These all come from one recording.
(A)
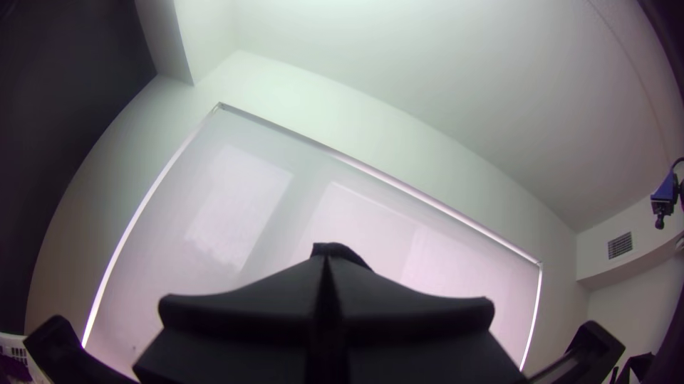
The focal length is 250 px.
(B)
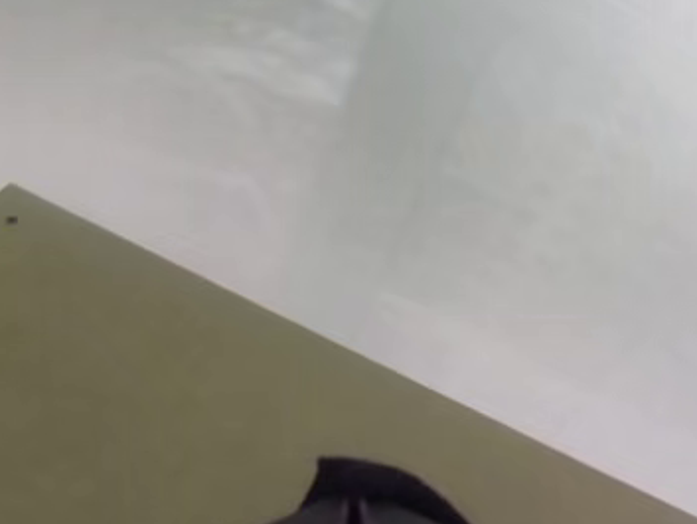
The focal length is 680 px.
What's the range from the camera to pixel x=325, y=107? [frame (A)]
103.9 cm
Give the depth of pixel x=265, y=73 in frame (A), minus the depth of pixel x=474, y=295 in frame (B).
62.0 cm
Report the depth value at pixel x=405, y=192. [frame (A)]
93.9 cm
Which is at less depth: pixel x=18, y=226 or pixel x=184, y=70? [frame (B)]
pixel x=18, y=226
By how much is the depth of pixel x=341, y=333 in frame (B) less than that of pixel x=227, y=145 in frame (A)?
39.8 cm
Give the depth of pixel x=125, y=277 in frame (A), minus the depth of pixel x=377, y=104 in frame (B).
23.5 cm
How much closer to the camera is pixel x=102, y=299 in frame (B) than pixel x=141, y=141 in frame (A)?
52.4 cm
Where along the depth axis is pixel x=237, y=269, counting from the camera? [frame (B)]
51.4 cm
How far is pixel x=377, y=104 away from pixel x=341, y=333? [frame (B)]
18.5 cm
